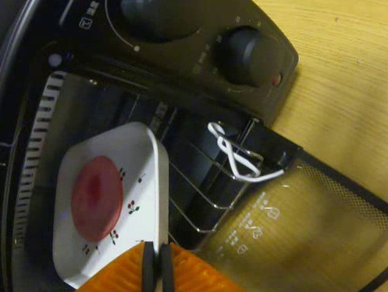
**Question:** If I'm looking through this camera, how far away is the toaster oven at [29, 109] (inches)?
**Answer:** about 3.3 in

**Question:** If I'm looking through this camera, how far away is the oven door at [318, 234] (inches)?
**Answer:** about 6.5 in

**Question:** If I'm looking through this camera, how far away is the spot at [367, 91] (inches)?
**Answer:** about 6.2 in

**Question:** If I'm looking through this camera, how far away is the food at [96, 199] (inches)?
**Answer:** about 7.7 in

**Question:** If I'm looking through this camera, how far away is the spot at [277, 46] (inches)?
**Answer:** about 5.3 in

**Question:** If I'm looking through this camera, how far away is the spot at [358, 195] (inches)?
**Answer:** about 5.8 in

